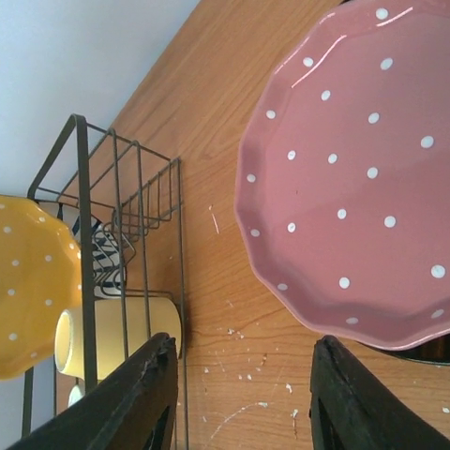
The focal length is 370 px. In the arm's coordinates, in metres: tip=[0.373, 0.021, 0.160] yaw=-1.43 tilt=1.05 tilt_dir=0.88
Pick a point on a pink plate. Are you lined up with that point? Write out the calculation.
Pink plate: pixel (387, 202)
Going straight down, the gripper lands at: (431, 327)
Error right in the picture: about -0.020 m
Error up in the picture: about 0.064 m
Picture right, in the arm's axes = (cos(yaw), sin(yaw)) = (cos(-1.43), sin(-1.43)) = (0.140, -0.990)
Picture up, in the arm's axes = (-sin(yaw), cos(yaw)) = (0.990, 0.140)
Move = error right * picture right + error up * picture up = -0.020 * (0.140, -0.990) + 0.064 * (0.990, 0.140) = (0.061, 0.029) m
Goal = tip + move = (0.373, 0.021) + (0.061, 0.029) = (0.434, 0.050) m
Length of the move = sqrt(0.061^2 + 0.029^2) = 0.068 m
Lined up (within 0.02 m)? 0.068 >= 0.02, so no
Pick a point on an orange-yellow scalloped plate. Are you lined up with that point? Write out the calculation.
Orange-yellow scalloped plate: pixel (10, 264)
Going straight down, the gripper lands at: (431, 327)
Error right in the picture: about -0.395 m
Error up in the picture: about 0.054 m
Picture right, in the arm's axes = (cos(yaw), sin(yaw)) = (cos(-1.43), sin(-1.43)) = (0.140, -0.990)
Picture up, in the arm's axes = (-sin(yaw), cos(yaw)) = (0.990, 0.140)
Move = error right * picture right + error up * picture up = -0.395 * (0.140, -0.990) + 0.054 * (0.990, 0.140) = (-0.002, 0.399) m
Goal = tip + move = (0.373, 0.021) + (-0.002, 0.399) = (0.371, 0.420) m
Length of the move = sqrt((-0.002)^2 + 0.399^2) = 0.399 m
Lined up (within 0.02 m)? 0.399 >= 0.02, so no
